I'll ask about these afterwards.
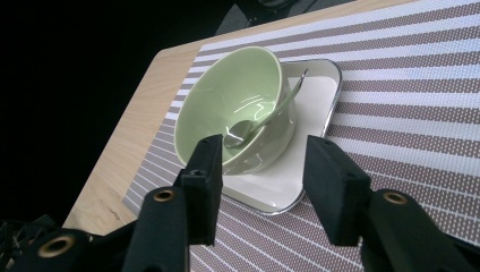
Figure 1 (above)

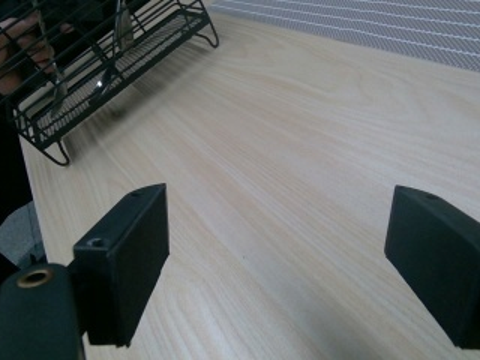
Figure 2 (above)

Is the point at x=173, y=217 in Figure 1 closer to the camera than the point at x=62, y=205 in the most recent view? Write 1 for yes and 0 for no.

1

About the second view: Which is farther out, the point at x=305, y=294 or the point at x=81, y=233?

point at x=81, y=233

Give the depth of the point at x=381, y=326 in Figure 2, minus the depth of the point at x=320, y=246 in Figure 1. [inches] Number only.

-1.9

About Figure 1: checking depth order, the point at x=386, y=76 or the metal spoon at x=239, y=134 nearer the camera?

point at x=386, y=76

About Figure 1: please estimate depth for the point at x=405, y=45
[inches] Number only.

8.0

